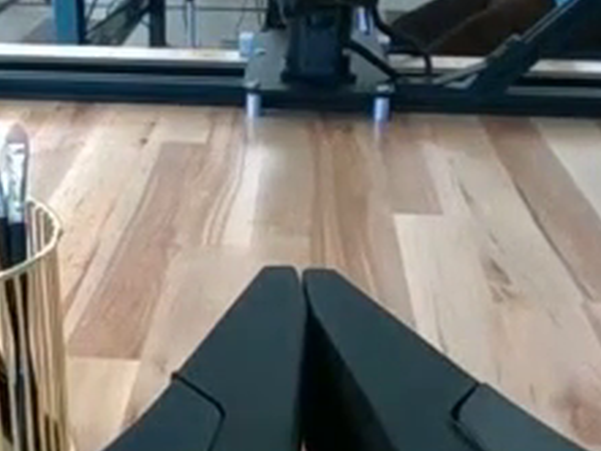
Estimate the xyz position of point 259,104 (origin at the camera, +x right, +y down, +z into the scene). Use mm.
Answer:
(-35, -101, 727)

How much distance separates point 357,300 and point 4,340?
228 millimetres

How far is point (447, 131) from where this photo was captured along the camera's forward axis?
0.71 metres

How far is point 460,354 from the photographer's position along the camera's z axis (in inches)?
16.79

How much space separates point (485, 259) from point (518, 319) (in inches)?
2.51

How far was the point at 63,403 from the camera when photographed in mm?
335

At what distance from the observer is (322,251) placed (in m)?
0.51

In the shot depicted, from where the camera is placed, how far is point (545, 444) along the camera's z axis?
68mm

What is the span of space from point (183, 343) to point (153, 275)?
70 mm

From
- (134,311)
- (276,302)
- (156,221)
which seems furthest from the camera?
(156,221)

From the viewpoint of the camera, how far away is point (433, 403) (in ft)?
0.24

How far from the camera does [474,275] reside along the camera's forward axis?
49.4 cm

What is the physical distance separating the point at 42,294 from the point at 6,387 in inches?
1.30

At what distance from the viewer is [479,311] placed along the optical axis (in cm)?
46.1

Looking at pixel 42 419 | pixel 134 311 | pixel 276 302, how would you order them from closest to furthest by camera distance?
1. pixel 276 302
2. pixel 42 419
3. pixel 134 311

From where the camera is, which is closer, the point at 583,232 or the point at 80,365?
the point at 80,365

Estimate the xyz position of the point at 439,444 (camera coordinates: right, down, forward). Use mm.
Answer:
(10, 16, 67)

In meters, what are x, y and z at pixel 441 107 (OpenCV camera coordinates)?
(0.116, -0.100, 0.744)

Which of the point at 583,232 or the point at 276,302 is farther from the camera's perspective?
the point at 583,232

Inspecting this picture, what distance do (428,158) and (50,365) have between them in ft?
1.28

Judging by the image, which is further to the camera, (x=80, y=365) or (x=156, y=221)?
(x=156, y=221)

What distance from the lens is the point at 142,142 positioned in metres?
0.66

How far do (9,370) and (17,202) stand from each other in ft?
0.19
